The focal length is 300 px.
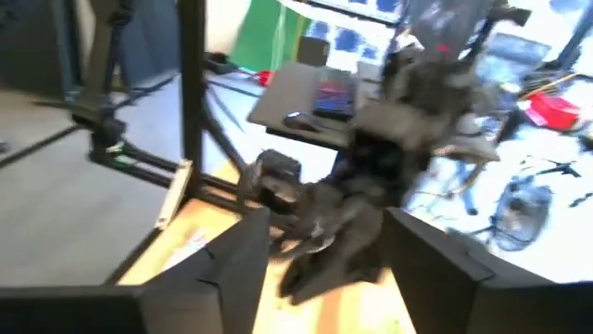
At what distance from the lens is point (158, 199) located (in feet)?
6.003

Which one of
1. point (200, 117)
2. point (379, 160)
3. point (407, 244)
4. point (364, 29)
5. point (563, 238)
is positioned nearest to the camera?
point (407, 244)

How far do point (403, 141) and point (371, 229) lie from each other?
0.067 metres

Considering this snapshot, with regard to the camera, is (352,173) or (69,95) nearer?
(352,173)

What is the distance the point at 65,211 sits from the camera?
5.335ft

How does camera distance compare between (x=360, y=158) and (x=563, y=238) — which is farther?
(x=563, y=238)

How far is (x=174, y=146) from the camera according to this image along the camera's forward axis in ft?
7.509

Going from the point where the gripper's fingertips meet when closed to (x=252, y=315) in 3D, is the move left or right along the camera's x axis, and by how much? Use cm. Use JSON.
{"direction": "left", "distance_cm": 2.4}

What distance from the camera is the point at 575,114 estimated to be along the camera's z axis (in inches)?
71.36

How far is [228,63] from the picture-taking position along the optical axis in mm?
3513

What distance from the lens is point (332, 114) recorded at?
3.368 feet

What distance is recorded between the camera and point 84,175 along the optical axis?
1864mm

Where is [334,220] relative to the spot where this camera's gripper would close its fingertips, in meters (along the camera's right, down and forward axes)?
(0.011, 0.018, 0.096)

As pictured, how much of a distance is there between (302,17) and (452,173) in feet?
7.186

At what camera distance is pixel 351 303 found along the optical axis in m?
0.580

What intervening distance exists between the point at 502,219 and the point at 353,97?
144.5cm

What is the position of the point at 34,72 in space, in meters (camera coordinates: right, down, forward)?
(-2.137, -0.753, 2.377)

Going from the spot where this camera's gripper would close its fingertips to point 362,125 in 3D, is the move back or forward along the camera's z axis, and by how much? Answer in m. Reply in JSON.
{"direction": "forward", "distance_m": 0.109}

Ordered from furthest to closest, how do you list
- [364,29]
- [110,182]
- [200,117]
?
[364,29]
[110,182]
[200,117]

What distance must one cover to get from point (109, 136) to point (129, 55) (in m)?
2.417

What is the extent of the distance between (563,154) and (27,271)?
14.276ft

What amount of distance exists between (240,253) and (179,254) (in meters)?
0.573

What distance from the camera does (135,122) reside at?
8.043ft

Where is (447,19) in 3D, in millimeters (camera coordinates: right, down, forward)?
(470, -477, 961)

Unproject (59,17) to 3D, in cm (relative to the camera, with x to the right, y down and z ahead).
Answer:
(-176.1, -108.8, 216.2)

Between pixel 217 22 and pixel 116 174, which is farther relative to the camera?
pixel 217 22

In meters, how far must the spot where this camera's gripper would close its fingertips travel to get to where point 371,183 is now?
0.133
